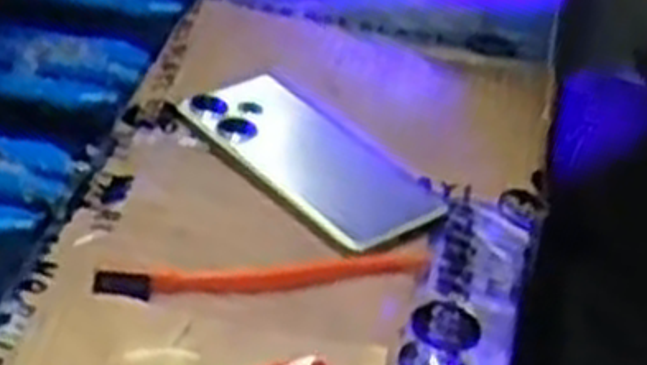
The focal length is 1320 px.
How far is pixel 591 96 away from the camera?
1.09 metres

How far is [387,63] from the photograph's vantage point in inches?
33.60

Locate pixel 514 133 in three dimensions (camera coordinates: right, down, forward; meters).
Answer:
(0.124, -0.032, 0.863)

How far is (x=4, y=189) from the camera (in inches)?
29.47

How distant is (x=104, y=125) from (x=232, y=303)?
26.6 centimetres

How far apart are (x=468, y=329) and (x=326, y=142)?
6.29 inches

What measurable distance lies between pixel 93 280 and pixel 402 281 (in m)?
0.15

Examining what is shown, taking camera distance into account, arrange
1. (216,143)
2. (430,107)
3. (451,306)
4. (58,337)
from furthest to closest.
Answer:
1. (430,107)
2. (216,143)
3. (451,306)
4. (58,337)

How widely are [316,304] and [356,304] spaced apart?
0.82 inches

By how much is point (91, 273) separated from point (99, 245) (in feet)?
0.14

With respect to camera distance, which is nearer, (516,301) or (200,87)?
(516,301)

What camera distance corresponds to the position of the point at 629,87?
107.9 centimetres

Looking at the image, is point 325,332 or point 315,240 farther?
point 315,240

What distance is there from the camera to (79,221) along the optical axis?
665mm

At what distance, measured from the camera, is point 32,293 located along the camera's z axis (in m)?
0.62

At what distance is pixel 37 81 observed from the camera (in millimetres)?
851

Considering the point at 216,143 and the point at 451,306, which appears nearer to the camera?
the point at 451,306

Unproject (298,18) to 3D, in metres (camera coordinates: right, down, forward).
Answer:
(-0.017, -0.109, 0.876)

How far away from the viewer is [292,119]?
755 mm

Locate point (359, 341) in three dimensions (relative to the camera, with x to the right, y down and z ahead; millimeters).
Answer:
(16, 73, 609)

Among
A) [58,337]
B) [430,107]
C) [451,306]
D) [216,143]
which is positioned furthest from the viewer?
[430,107]

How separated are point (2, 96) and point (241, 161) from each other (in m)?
0.21

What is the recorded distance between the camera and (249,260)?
644 millimetres
